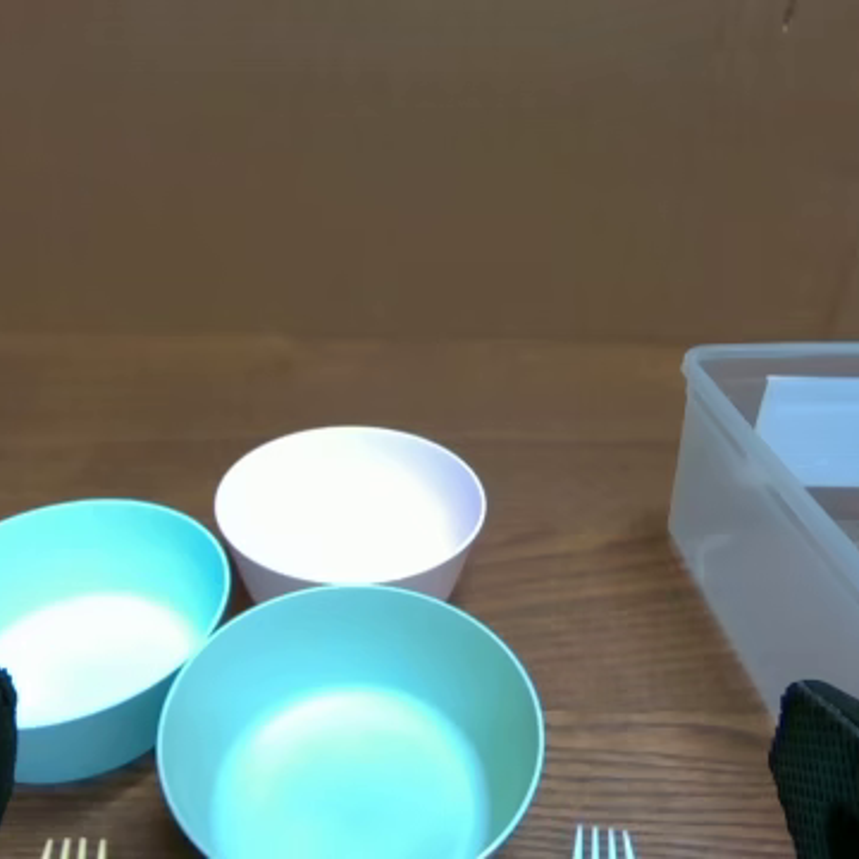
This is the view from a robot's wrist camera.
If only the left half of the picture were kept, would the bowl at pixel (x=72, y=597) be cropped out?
no

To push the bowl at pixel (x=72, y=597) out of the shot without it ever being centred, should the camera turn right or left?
right

